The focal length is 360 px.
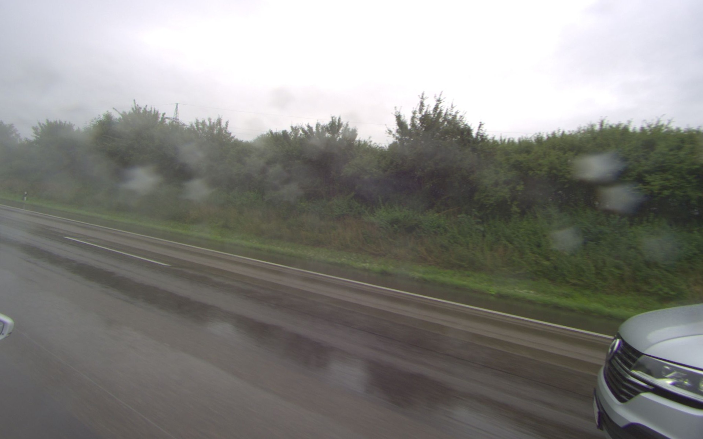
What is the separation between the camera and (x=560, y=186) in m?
17.4

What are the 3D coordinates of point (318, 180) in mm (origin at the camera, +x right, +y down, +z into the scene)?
(-2363, -3188, 24717)

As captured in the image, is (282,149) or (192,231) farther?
(282,149)

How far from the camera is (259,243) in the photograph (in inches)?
751

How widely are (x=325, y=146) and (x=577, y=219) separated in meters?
15.4

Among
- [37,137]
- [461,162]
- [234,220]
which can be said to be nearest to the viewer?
[461,162]

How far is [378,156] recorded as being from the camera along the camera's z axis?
23.3m

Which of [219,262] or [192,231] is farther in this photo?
[192,231]

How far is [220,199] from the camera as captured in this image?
27.2m

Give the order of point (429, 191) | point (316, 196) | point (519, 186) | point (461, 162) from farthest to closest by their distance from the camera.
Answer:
point (316, 196), point (429, 191), point (461, 162), point (519, 186)

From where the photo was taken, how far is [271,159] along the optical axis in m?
27.0

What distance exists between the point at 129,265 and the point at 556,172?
17.2 meters

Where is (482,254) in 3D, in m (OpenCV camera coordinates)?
(5.68, 1.05, 15.93)

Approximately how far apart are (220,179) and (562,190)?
80.8 feet

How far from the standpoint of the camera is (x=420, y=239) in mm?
17850

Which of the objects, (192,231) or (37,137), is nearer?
(192,231)

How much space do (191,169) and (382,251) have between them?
948 inches

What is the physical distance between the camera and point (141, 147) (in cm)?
3461

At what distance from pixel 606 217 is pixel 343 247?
12.1 m

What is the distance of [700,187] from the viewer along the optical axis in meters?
14.5

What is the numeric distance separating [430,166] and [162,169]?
2522 cm

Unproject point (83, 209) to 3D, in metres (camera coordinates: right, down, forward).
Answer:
(-24.98, -1.82, 33.47)

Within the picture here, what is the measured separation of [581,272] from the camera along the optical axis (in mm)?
13872
